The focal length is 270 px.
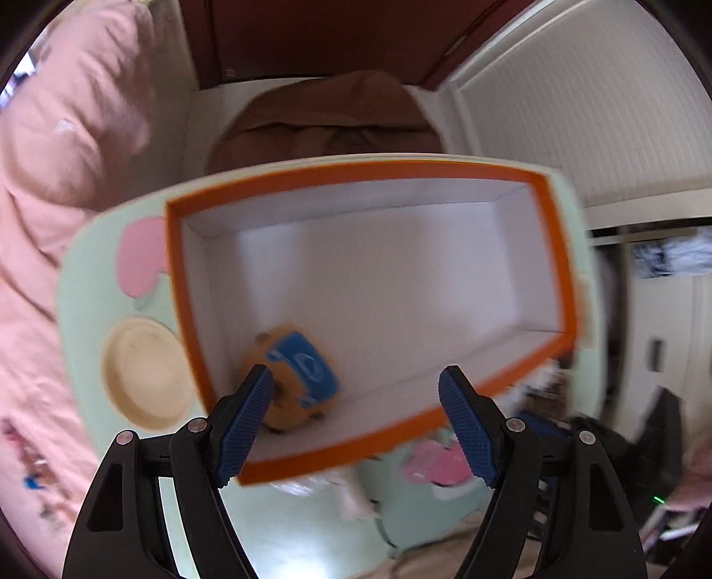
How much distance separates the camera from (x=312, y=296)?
166mm

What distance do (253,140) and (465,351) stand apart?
49.3cm

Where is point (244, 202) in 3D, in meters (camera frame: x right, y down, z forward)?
(-0.051, -0.045, 0.117)

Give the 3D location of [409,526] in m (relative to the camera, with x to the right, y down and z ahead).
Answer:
(0.050, 0.203, 0.178)

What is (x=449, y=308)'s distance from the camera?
0.193 meters

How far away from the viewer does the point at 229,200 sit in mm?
109

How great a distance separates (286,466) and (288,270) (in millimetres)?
110

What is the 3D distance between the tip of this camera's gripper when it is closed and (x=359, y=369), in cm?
4.3

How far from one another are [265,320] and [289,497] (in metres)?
0.130

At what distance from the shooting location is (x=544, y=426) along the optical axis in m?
0.163

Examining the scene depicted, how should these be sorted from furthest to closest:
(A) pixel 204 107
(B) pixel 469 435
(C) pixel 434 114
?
(C) pixel 434 114 → (A) pixel 204 107 → (B) pixel 469 435

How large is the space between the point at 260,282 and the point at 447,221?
14.2cm

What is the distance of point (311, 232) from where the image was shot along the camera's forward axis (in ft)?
0.548

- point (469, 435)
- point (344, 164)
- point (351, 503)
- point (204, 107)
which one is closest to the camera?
point (469, 435)

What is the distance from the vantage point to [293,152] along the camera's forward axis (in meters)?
0.446

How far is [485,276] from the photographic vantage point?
0.204 meters

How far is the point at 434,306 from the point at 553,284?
9.8 cm

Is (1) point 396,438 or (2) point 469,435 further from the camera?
(1) point 396,438

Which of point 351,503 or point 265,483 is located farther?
point 351,503

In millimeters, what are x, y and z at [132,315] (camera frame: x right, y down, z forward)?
(-145, 11, 137)

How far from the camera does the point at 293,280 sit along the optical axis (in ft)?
0.536

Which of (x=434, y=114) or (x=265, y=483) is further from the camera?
(x=434, y=114)

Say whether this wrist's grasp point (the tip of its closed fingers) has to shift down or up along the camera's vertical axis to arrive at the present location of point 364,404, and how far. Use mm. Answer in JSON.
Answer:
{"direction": "down", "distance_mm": 28}

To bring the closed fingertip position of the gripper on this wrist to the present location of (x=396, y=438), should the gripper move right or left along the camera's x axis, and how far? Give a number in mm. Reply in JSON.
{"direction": "right", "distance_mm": 20}

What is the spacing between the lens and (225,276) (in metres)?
0.152

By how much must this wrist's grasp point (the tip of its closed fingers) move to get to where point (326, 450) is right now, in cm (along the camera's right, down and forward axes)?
(-1.2, 3.4, -2.1)

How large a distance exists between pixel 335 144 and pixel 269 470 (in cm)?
52.9
